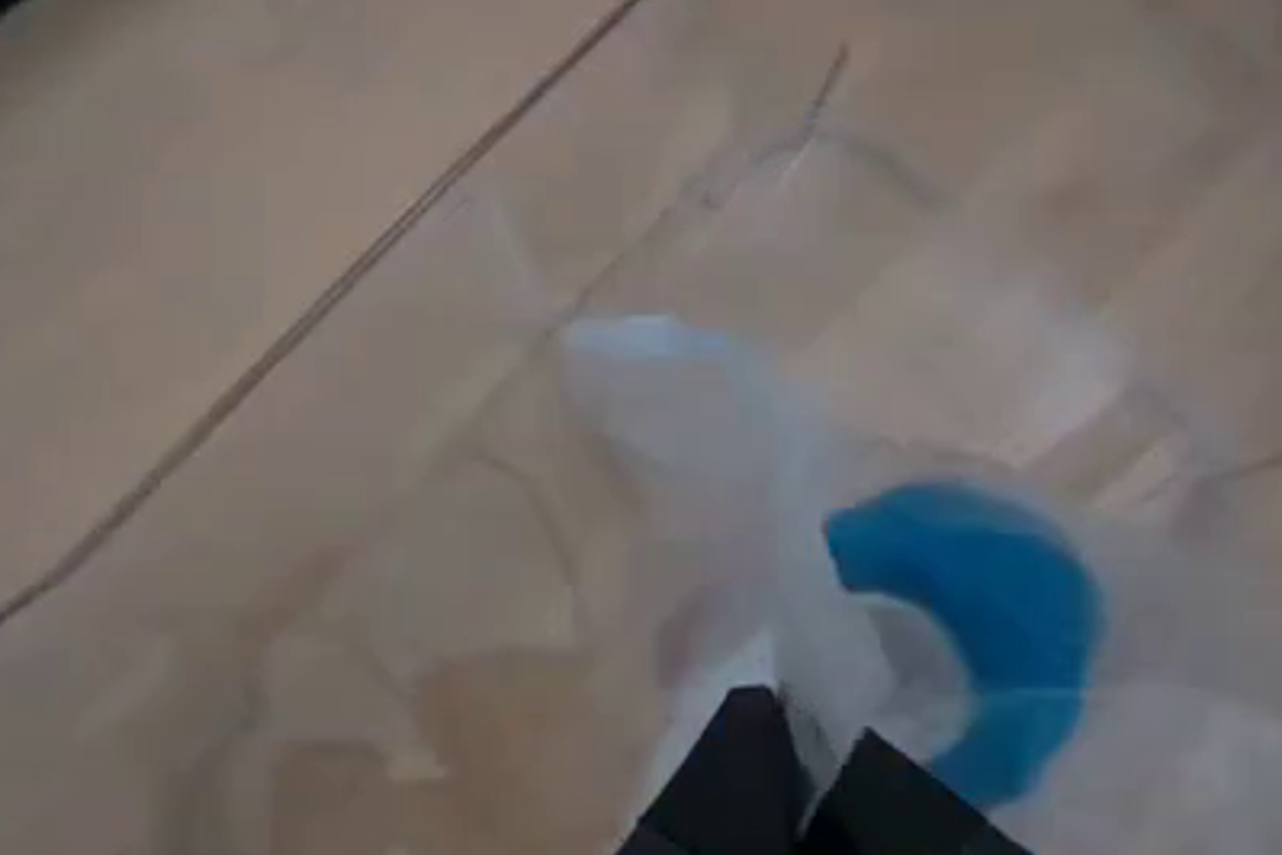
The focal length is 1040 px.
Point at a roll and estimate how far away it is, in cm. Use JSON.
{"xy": [978, 625], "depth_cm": 24.1}
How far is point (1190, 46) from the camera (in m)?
0.278
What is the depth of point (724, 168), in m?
0.251
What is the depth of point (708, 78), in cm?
25.4
